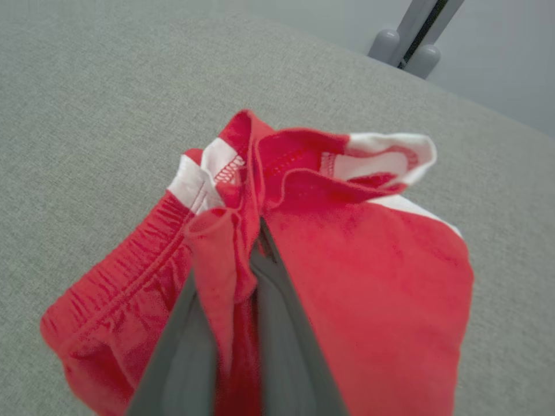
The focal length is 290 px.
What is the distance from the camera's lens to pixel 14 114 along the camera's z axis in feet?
0.591

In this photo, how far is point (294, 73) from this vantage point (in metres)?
0.241

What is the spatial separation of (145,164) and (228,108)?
0.075 m

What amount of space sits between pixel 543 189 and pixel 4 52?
449mm

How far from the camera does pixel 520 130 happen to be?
0.260m

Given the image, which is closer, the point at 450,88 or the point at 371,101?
the point at 371,101

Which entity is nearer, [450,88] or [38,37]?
[38,37]

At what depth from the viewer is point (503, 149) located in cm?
24.1

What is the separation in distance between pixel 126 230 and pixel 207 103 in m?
0.111

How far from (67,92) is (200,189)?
165 millimetres

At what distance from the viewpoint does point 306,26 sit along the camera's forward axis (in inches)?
20.74

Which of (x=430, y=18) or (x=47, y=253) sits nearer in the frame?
(x=47, y=253)

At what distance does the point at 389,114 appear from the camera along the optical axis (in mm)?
234

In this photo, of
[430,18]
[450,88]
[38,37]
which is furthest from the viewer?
[450,88]

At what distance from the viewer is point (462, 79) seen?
1.629ft

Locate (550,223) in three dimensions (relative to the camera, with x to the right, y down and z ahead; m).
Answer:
(0.188, 0.011, 0.211)

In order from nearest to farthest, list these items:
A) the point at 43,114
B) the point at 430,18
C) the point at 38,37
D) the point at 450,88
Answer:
the point at 43,114
the point at 38,37
the point at 430,18
the point at 450,88

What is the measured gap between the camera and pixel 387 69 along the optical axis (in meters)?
0.271

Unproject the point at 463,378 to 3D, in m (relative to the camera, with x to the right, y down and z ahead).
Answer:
(0.096, 0.088, 0.155)

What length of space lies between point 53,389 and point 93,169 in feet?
0.414

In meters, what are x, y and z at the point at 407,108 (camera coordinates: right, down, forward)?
(0.106, -0.082, 0.243)

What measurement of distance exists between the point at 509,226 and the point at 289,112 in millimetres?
168

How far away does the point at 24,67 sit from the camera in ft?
0.659
